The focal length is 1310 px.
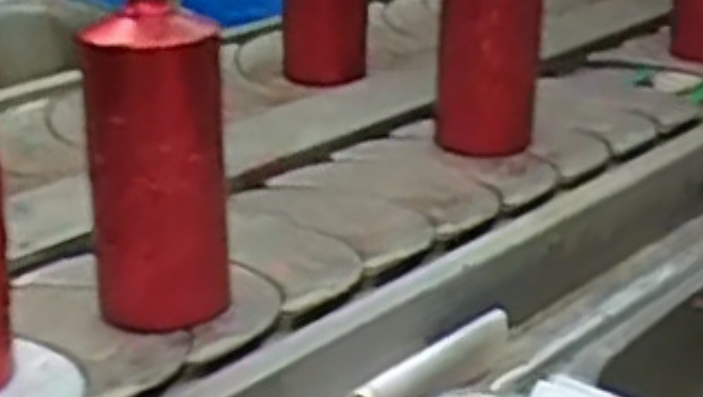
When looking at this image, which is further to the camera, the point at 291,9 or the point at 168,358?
the point at 291,9

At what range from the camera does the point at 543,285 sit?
2.997ft

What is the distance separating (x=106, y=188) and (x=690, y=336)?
44.3 centimetres

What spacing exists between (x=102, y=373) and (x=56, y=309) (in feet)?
0.30

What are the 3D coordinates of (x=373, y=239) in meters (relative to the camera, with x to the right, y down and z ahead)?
(0.015, 0.028, 0.903)

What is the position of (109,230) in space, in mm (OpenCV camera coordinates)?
(-146, 19, 782)

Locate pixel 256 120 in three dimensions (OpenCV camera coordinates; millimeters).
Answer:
(-84, -69, 1148)

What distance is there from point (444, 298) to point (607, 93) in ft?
1.54

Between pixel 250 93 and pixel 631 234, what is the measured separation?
1.280 feet

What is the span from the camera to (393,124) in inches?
43.68

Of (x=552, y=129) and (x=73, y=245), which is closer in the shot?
(x=73, y=245)

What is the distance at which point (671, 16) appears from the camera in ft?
4.64

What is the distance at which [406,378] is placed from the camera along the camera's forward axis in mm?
716

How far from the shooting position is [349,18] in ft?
4.49

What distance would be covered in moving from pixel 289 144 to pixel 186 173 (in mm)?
432

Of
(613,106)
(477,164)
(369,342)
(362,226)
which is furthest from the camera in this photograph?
(613,106)

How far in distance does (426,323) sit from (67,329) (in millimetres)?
220

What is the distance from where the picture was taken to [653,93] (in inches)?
48.70

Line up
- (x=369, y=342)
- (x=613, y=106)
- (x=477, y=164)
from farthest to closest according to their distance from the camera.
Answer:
(x=613, y=106) > (x=477, y=164) > (x=369, y=342)

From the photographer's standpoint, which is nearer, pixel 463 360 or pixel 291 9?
pixel 463 360

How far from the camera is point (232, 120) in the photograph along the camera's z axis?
46.94 inches

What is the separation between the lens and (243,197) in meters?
0.94

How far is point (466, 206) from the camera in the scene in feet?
3.15
